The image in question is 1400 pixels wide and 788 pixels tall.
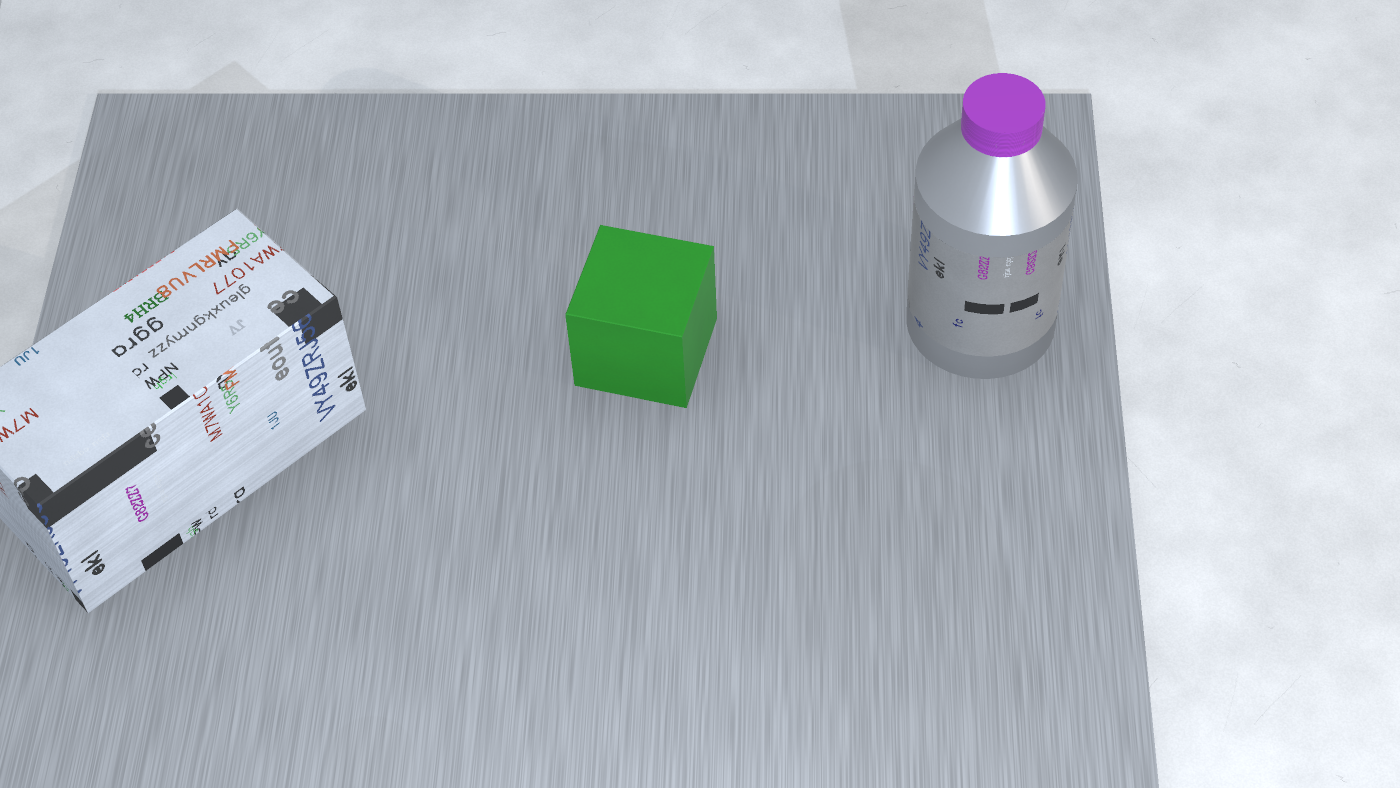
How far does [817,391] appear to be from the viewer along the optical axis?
908 mm

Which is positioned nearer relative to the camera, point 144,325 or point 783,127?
point 144,325

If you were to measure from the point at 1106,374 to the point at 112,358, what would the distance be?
38.7 cm

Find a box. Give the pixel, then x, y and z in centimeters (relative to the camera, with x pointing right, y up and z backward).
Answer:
[169,406], at (-19.3, -0.5, -82.2)

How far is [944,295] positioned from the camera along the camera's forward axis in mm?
876

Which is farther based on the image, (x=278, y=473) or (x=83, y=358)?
(x=278, y=473)

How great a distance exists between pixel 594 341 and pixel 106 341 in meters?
0.185

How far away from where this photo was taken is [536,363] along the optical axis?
921 mm

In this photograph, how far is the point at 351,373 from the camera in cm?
88.7

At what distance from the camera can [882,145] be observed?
3.233 feet

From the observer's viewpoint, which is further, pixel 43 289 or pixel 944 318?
pixel 43 289

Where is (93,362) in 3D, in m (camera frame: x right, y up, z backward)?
(-0.224, 0.012, -0.835)

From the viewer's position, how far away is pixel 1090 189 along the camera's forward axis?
96.6cm

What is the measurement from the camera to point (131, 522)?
2.762ft

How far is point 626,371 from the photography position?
2.937ft

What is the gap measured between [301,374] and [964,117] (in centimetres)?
26.8

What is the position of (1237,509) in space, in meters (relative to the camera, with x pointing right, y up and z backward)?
(0.207, -0.044, -0.871)

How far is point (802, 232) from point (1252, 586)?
241 mm
